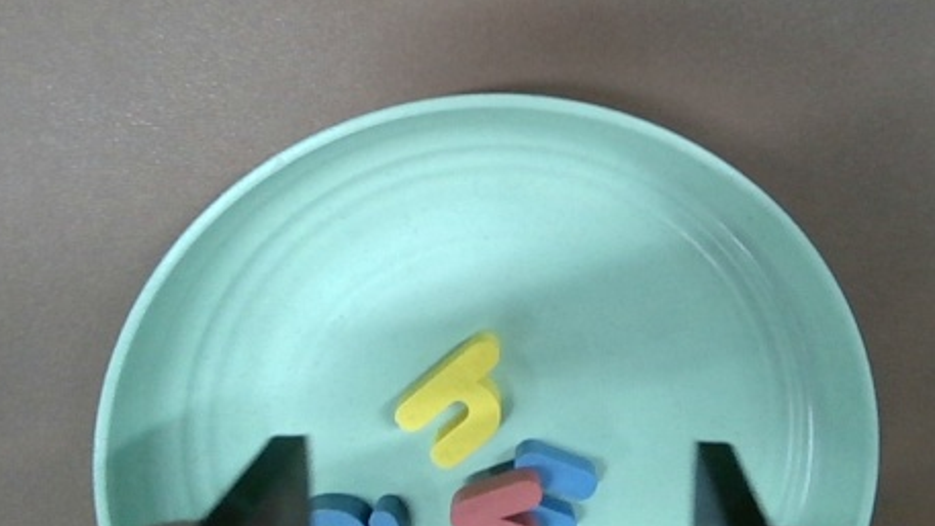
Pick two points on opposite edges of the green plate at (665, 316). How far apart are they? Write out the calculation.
Actual span ≈ 19.1 cm
Edges: (105, 384), (870, 384)
Span in the image = 870 − 105 = 765 px
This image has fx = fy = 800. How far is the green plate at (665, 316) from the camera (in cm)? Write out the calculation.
Depth = focal length × actual span ÷ span in the image = 800 × 19.1 ÷ 765 = 20.0 cm
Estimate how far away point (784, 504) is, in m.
0.225
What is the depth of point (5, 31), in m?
0.200
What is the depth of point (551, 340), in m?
0.220
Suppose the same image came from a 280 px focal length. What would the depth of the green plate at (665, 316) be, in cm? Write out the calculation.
Depth = focal length × actual span ÷ span in the image = 280 × 19.1 ÷ 765 = 7.0 cm
